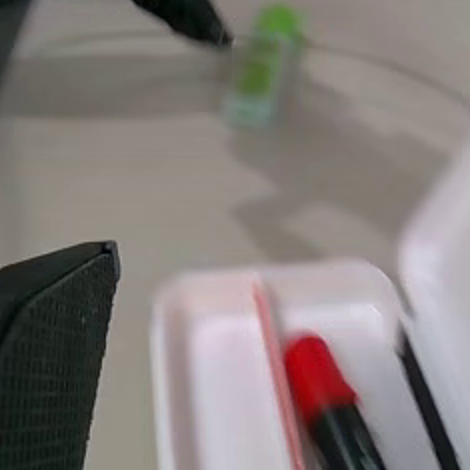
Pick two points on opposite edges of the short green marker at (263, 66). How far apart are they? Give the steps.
Actual span ≈ 2.8 cm
Edge pixels: (241, 57), (287, 77)
Span in the image = √((287 - 241)² + (77 - 57)²) = 50 px
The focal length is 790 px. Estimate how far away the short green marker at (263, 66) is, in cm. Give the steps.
Distance from the camera = focal length · actual span / span in the image = 790 · 2.8 / 50 = 44.2 cm
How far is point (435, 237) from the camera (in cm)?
28.5
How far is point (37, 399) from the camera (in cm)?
7.4
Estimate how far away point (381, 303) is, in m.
0.296
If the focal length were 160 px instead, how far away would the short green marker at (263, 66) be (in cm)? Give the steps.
Distance from the camera = focal length · actual span / span in the image = 160 · 2.8 / 50 = 9.0 cm
